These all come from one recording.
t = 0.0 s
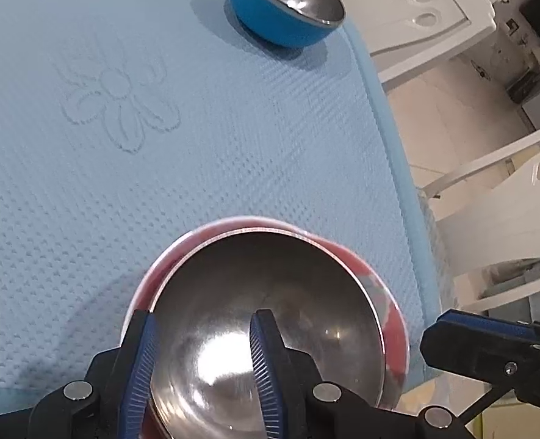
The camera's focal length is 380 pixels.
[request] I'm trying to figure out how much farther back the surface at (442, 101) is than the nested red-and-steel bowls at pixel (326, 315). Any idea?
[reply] 2267 millimetres
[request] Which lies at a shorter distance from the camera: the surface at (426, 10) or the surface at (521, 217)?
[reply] the surface at (426, 10)
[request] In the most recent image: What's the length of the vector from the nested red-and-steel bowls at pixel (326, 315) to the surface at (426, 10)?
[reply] 725 millimetres
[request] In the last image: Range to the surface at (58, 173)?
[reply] 195 millimetres
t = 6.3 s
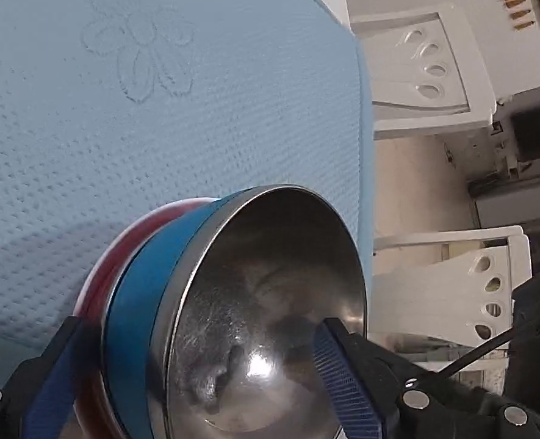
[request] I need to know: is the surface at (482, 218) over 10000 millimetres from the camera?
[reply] nope
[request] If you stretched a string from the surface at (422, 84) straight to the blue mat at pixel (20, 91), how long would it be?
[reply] 764 millimetres
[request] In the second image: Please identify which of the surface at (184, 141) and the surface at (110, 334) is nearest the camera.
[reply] the surface at (110, 334)
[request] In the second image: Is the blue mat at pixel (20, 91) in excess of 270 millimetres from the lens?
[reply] nope
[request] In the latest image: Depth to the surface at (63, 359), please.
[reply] 84 millimetres
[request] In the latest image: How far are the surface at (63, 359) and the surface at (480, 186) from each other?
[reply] 5220 millimetres
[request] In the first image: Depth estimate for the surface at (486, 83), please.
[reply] 3532 millimetres
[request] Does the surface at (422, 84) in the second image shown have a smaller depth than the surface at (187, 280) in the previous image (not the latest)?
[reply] nope
